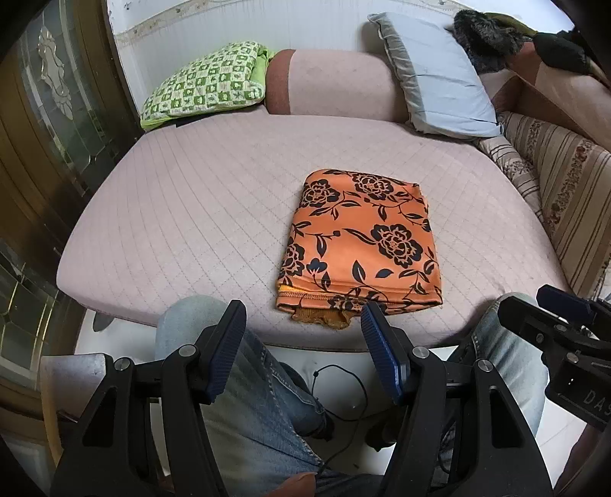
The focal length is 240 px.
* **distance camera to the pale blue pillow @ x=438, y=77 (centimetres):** 51.3
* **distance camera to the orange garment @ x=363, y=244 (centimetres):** 33.4
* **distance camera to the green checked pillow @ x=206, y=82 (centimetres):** 62.3
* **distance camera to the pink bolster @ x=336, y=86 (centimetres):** 66.3
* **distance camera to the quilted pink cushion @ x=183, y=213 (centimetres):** 45.1
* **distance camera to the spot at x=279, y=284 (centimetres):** 31.8
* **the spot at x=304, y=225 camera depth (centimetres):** 35.8
